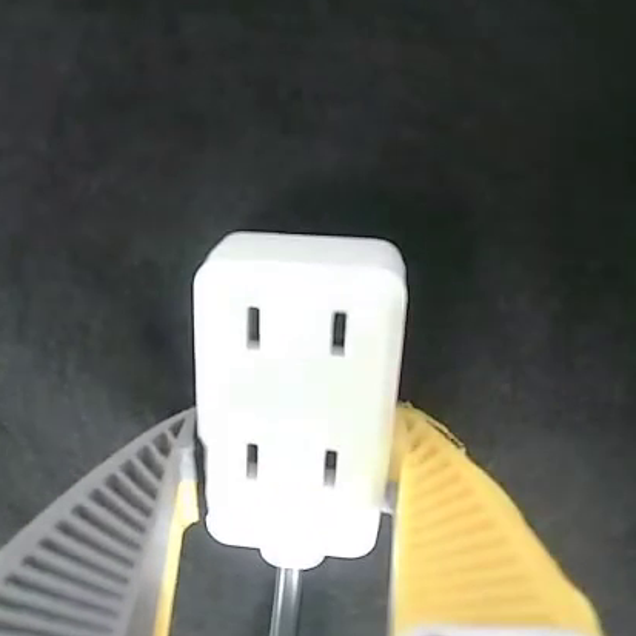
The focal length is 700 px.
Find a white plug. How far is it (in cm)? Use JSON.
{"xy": [297, 314], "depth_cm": 10.1}
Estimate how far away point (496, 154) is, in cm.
11.1
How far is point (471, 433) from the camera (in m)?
0.129
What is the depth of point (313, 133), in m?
0.115
